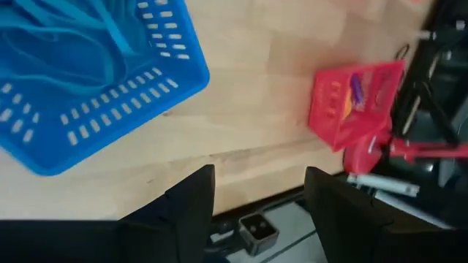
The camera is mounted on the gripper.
The blue basket located at (87, 80) is located 15 cm from the end effector's fingertips.
